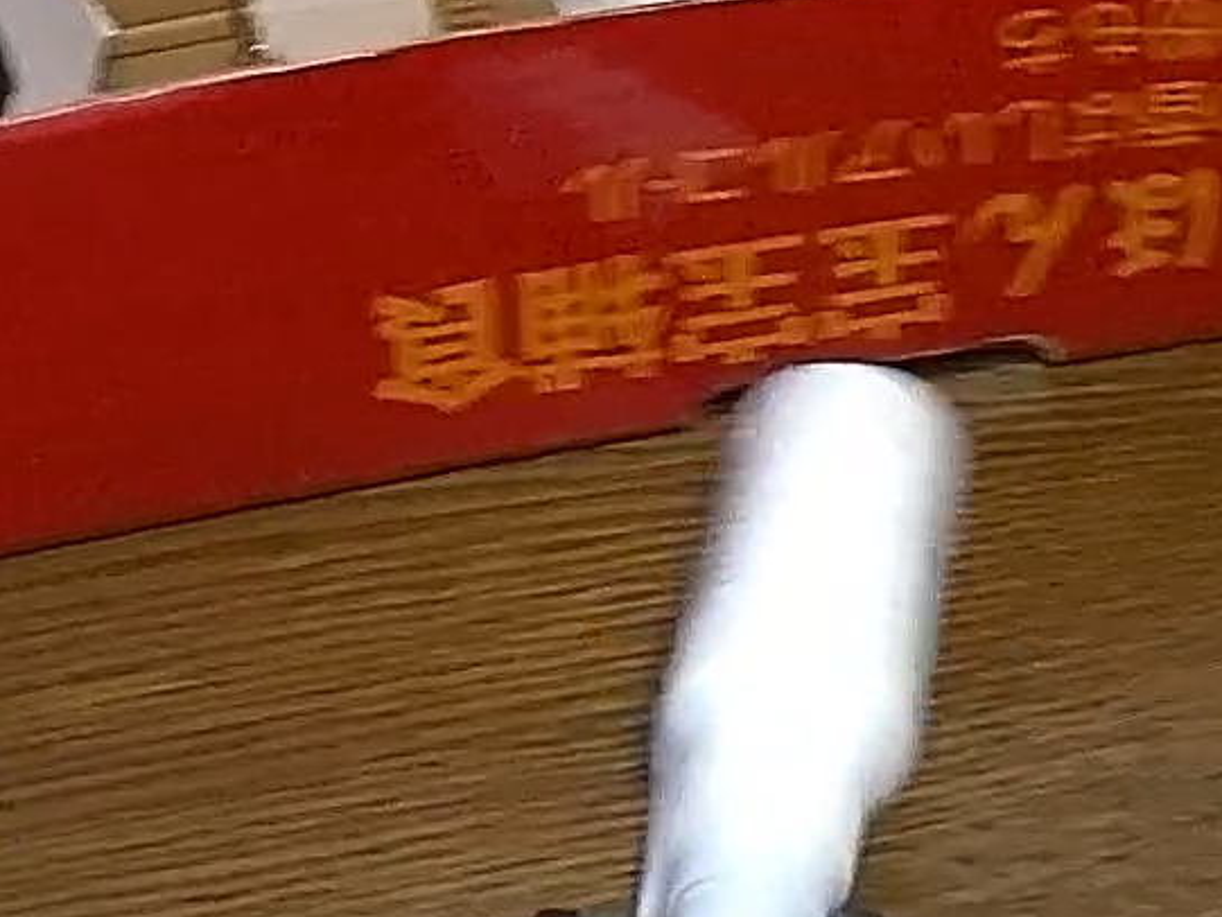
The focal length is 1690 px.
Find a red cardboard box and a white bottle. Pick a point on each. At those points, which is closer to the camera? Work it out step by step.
Red cardboard box: pixel (723, 297), depth ≈ 24.4 cm
White bottle: pixel (802, 680), depth ≈ 18.0 cm
Compare the depths: 18.0 < 24.4
Answer: white bottle
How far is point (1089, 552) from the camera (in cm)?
23.1
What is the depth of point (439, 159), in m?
0.219
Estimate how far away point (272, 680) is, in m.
0.219
